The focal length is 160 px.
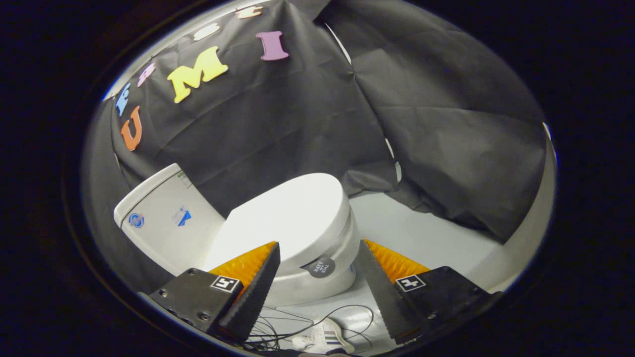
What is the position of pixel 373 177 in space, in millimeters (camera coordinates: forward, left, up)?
(1111, -372, 26)

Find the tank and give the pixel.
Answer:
(163,218)

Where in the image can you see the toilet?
(317, 282)

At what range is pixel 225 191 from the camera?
95.0 centimetres

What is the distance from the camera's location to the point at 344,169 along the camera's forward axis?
3.627ft

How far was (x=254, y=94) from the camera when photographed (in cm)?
72.5

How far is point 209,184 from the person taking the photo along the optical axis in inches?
34.69

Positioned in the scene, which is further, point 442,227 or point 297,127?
point 297,127

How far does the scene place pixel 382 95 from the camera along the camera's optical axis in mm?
639

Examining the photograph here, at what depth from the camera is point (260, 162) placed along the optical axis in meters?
0.953

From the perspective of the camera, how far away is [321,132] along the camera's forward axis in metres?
0.967

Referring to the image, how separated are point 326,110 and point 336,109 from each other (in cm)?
6.3

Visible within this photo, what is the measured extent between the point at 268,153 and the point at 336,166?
0.462m

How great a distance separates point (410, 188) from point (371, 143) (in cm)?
42.9

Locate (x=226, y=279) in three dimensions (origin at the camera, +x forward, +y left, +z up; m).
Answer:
(0.062, 0.056, -0.067)

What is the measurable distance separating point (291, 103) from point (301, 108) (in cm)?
7.0

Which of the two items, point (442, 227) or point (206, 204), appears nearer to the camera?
point (206, 204)

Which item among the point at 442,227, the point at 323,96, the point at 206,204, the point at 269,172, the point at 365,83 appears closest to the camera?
the point at 206,204

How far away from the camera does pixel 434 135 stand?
1.636ft
